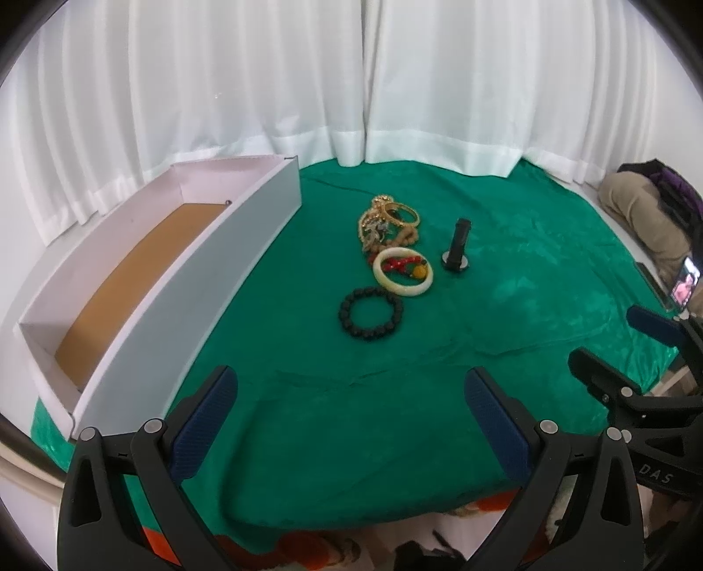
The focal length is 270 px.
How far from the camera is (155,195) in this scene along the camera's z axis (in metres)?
0.42

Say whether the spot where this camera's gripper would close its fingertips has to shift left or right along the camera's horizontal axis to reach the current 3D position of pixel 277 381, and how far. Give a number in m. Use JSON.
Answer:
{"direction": "left", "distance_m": 0.066}

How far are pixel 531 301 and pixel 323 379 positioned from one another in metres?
0.29

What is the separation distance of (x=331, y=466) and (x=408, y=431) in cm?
7.2

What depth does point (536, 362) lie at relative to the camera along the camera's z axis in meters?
0.25

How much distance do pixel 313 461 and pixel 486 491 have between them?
0.501 feet

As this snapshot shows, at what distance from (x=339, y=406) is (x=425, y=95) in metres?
0.67

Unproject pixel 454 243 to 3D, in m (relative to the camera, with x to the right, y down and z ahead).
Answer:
(0.138, -0.061, 0.326)

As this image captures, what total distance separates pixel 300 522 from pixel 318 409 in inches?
4.14

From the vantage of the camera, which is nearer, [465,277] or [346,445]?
[346,445]

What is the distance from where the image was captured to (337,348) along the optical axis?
27.2 cm

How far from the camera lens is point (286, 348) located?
272mm

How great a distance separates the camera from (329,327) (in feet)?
0.95

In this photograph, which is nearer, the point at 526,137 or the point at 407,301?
the point at 407,301

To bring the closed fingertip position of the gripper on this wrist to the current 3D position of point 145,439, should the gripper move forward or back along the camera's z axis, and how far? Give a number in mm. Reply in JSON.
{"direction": "back", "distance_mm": 78}

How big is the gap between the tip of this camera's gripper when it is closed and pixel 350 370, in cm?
13.0

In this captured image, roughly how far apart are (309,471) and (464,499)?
134 millimetres

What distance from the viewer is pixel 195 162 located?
1.407ft

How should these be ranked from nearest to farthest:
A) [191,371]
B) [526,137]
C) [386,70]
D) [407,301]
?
[191,371] → [407,301] → [386,70] → [526,137]

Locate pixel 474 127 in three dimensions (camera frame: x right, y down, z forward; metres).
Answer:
(0.311, -0.399, 0.522)

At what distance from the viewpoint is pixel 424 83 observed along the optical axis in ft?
1.61

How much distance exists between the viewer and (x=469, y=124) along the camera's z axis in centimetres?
51.9

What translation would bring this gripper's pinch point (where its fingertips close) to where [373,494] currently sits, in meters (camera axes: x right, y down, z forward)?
(0.021, 0.127, 0.041)

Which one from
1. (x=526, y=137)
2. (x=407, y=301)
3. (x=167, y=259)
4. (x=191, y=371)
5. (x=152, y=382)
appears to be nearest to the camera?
(x=152, y=382)

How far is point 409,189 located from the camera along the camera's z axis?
0.52 metres

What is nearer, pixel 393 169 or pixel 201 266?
pixel 201 266

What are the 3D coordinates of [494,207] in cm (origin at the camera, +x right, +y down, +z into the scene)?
(29.7, -16.8, 47.1)
